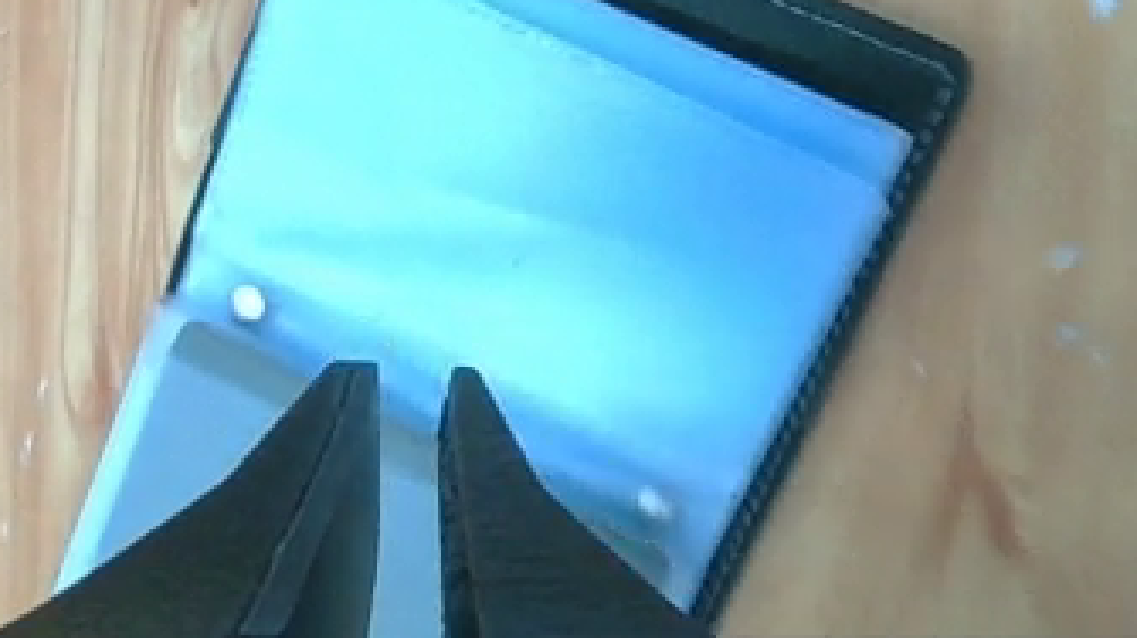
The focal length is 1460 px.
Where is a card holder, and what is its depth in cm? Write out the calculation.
Location: (575, 147)
Endpoints: (178, 256), (768, 498)
Size in the image = sqrt((768 - 178)^2 + (498 - 256)^2) = 638 px
Real size ≈ 10.0 cm
Depth = focal length * real size / size in the image = 1460 * 10.0 / 638 = 22.9 cm
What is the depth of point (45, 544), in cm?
26.1
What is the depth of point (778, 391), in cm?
21.0
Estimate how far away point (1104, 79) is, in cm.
20.0
